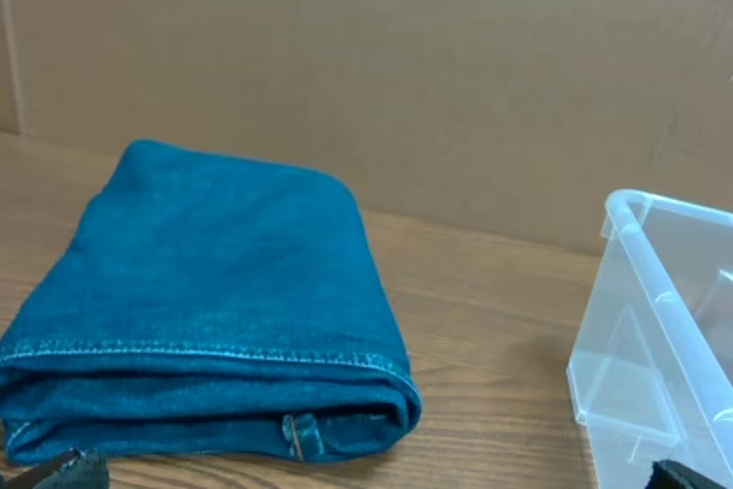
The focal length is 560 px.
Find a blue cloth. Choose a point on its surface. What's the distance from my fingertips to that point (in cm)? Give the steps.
Where the fingertips would meet: pixel (368, 482), depth ~ 9.5 cm
Blue cloth: pixel (202, 340), depth ~ 28.0 cm
Forward = object depth - fingertip depth = 28.0 - 9.5 = 18.5 cm
Right of the fingertips ~ -8.5 cm
Down from the fingertips ~ -0.6 cm
Distance = sqrt(forward**2 + right**2 + down**2) = sqrt(18.5**2 + (-8.5)**2 + (-0.6)**2) = 20.4 cm
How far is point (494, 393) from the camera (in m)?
0.385
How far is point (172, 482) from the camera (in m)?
0.278
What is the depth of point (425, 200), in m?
0.618
